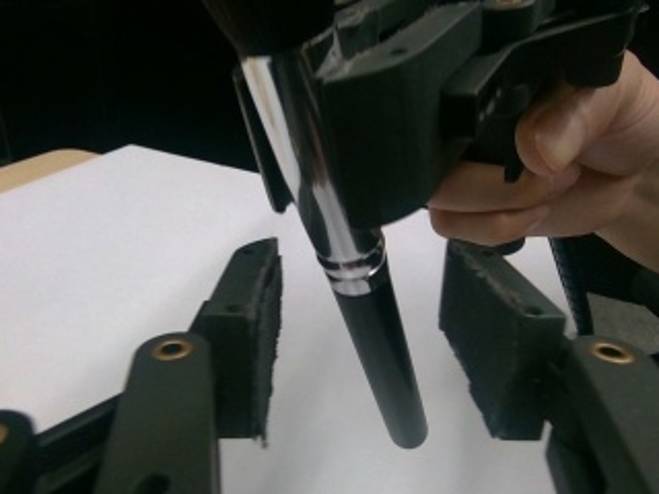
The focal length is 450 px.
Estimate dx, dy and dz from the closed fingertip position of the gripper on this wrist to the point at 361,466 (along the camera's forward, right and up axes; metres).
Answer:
(0.100, 0.007, -0.097)

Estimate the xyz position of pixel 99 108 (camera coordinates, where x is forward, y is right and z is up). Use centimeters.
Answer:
(122.1, -63.5, 38.4)

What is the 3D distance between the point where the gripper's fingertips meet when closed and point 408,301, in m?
0.230

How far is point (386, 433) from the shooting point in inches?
9.10

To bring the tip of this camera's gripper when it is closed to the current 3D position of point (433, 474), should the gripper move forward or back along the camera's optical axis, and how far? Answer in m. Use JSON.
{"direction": "forward", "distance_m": 0.101}

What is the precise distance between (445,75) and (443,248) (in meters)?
0.352

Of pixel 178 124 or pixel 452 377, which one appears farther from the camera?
pixel 178 124

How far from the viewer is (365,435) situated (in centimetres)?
22.9

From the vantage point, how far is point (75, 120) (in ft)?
4.083

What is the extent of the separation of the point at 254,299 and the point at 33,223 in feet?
1.204

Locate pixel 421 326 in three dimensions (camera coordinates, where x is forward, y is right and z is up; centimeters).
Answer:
(31.2, 6.4, -5.5)

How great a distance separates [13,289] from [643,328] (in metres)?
1.580

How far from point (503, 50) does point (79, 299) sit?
0.960 feet

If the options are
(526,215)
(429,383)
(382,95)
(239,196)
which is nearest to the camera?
(382,95)

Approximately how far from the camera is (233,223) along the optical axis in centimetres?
40.6

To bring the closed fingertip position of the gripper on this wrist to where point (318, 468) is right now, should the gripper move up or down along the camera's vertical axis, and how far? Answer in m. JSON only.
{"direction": "down", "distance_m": 0.097}

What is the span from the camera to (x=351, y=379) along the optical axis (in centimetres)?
26.1

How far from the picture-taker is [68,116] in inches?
48.78

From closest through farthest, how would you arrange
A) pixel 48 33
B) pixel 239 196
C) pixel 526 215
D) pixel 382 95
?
pixel 382 95
pixel 526 215
pixel 239 196
pixel 48 33

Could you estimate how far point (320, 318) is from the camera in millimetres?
305

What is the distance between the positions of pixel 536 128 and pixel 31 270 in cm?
33.0

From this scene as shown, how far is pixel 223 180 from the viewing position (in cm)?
48.5

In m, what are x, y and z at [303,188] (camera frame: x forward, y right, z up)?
(0.065, -0.004, 0.009)

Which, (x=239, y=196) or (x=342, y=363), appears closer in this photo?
(x=342, y=363)

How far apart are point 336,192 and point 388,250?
0.337m

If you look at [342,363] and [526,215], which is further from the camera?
[342,363]

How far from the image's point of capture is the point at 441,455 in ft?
0.736
